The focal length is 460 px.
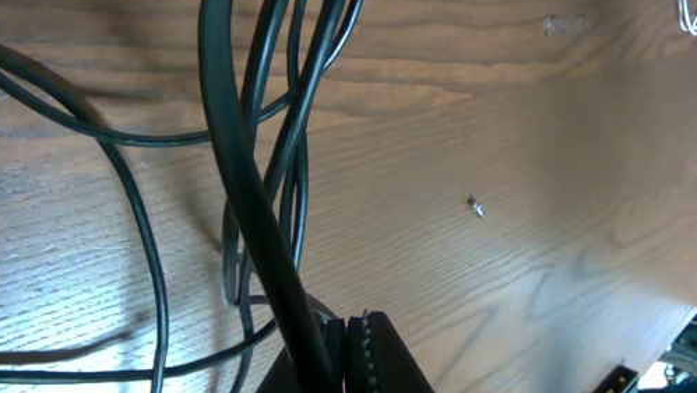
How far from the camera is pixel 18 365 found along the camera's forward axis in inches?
7.11

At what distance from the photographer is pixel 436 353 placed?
0.350 metres

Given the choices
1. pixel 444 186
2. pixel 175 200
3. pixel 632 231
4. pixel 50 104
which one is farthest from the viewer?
pixel 632 231

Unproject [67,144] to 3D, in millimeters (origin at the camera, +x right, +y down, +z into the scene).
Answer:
(-112, -21, 178)

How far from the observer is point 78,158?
18.1 cm

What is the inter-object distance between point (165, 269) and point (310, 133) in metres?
0.100

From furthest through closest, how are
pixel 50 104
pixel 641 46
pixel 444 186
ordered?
pixel 641 46, pixel 444 186, pixel 50 104

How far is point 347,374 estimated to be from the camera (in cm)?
7.5

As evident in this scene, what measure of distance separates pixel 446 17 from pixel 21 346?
0.290 meters

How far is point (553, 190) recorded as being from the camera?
1.387 ft

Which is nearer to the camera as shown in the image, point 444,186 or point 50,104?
point 50,104

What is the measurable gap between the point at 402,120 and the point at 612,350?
0.479m

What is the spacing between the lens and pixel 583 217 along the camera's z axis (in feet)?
1.537

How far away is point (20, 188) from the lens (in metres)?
0.171

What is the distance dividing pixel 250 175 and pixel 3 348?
176 millimetres

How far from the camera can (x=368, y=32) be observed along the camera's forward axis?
10.24 inches

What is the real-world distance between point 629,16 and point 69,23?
1.680ft

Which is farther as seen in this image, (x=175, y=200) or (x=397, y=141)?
(x=397, y=141)

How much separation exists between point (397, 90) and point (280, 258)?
0.232 meters

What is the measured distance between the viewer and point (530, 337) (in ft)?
1.435

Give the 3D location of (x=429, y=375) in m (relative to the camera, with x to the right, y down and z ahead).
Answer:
(0.061, 0.135, 0.349)

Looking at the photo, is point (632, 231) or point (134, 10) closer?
point (134, 10)

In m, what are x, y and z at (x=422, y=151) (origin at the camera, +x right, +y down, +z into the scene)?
(0.050, -0.030, 0.304)
